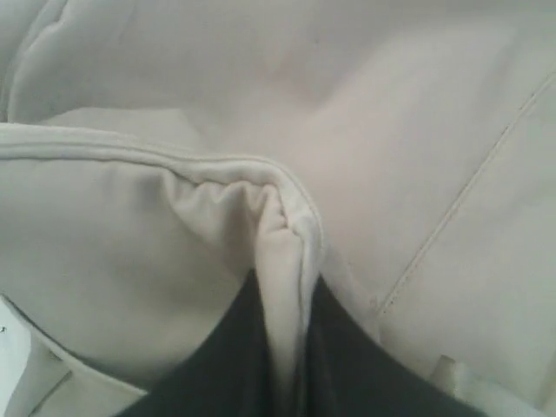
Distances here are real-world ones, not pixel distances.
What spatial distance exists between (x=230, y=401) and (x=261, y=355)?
0.017 m

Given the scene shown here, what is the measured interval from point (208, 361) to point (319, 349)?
20mm

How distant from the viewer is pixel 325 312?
0.298 ft

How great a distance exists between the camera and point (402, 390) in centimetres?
6.4

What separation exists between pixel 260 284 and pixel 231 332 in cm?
2.1

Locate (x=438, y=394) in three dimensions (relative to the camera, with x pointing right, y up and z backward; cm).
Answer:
(2.4, -3.0, -6.3)

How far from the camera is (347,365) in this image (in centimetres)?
7.2

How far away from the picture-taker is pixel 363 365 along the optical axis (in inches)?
2.83

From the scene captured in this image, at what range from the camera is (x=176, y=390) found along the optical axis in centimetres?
6.8

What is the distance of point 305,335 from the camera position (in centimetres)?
8.6

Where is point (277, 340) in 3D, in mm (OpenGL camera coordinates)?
(0, -30, -87)

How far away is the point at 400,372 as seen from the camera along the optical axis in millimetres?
71

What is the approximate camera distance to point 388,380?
0.067 meters

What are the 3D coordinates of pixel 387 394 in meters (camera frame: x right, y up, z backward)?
(0.016, -0.029, -0.063)

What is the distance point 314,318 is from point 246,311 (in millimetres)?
15

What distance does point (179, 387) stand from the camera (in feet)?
0.219
